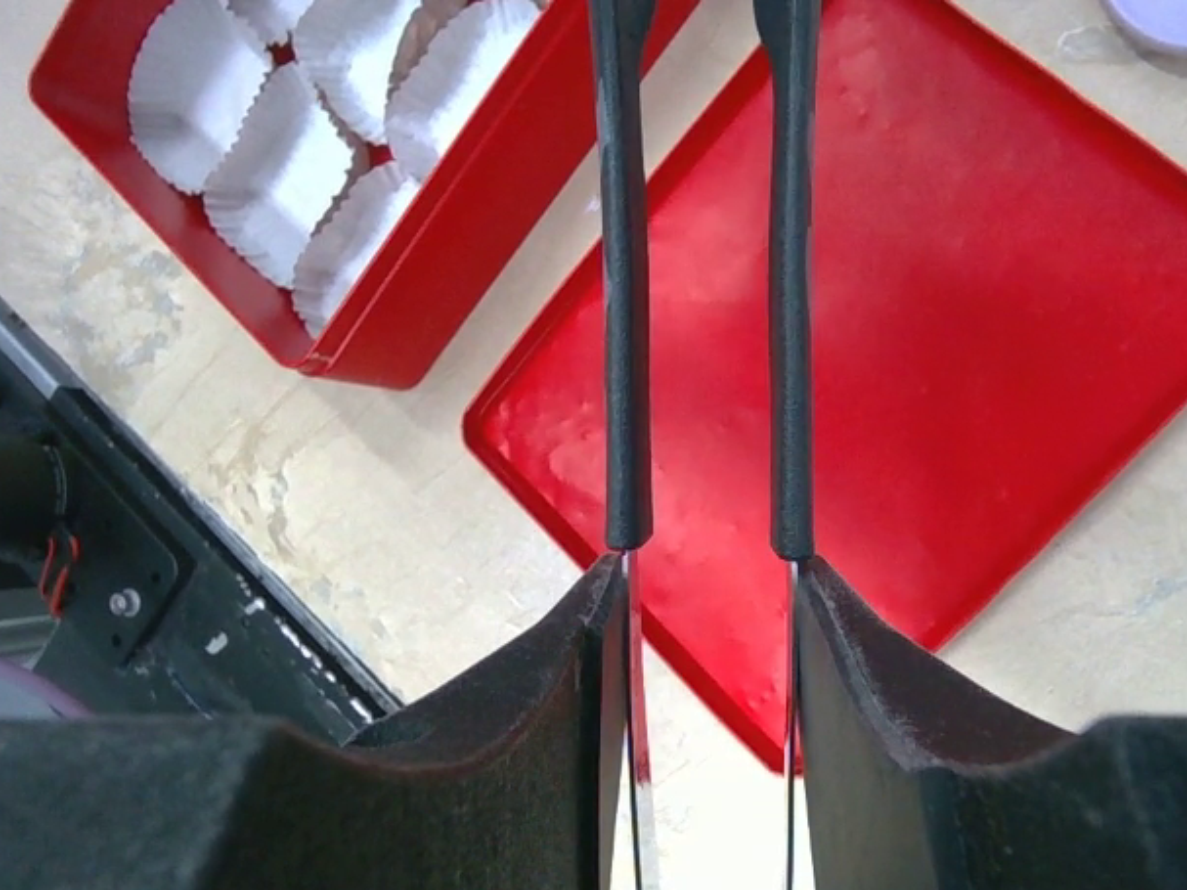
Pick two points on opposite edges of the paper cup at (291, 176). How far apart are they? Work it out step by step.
Actual size ≈ 4.9 cm
Endpoints: (235, 147), (334, 199)
Size in the image = √((334 − 235)² + (199 − 147)²) = 112 px
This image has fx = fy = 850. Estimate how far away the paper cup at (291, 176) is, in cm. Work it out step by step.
Depth = focal length × actual size / size in the image = 850 × 4.9 / 112 = 37.2 cm
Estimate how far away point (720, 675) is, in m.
0.330
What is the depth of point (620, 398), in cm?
13.0
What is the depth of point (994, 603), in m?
0.301
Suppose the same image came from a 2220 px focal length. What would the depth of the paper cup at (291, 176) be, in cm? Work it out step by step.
Depth = focal length × actual size / size in the image = 2220 × 4.9 / 112 = 97.1 cm
